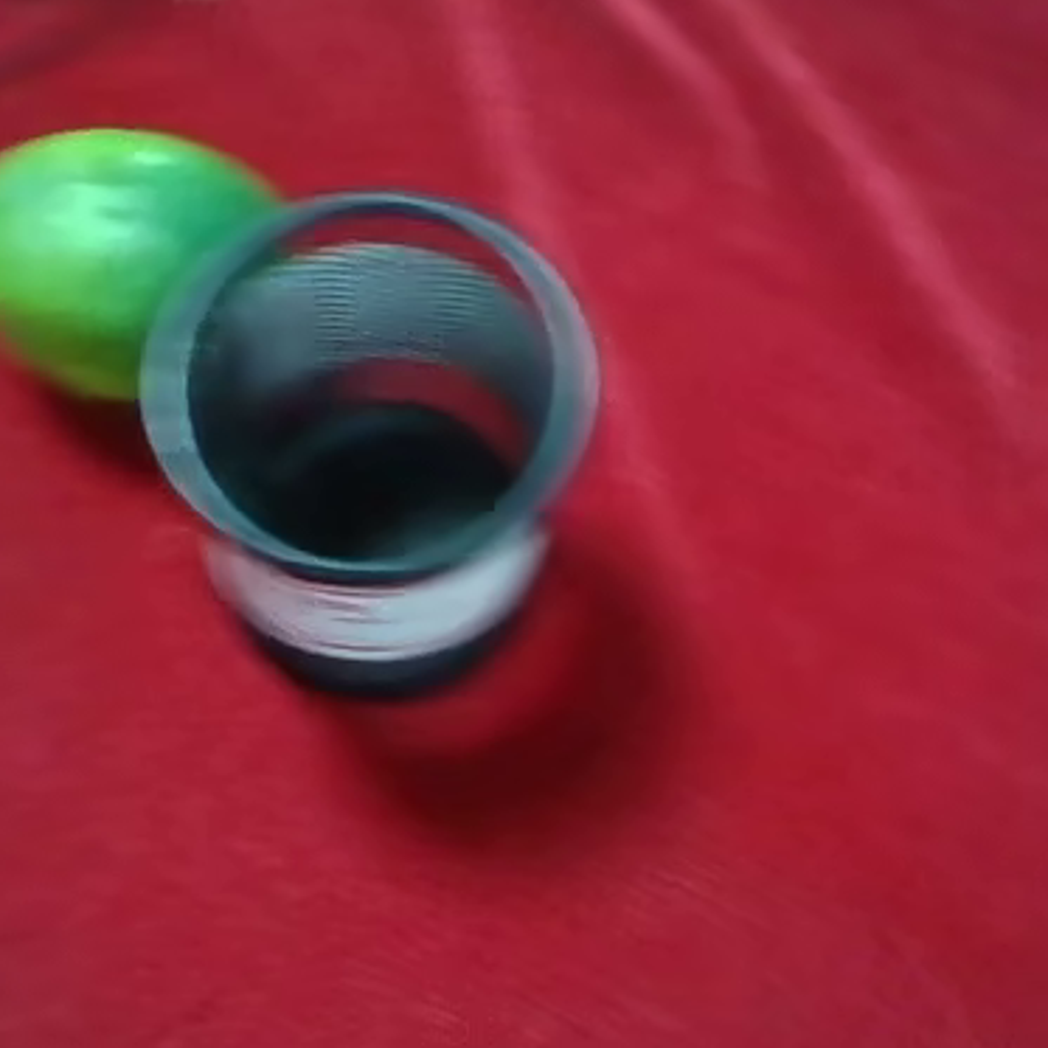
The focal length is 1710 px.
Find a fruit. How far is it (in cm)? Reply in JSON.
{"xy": [74, 231], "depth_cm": 39.9}
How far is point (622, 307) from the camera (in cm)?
46.5
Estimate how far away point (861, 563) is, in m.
0.448
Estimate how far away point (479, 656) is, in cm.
42.6
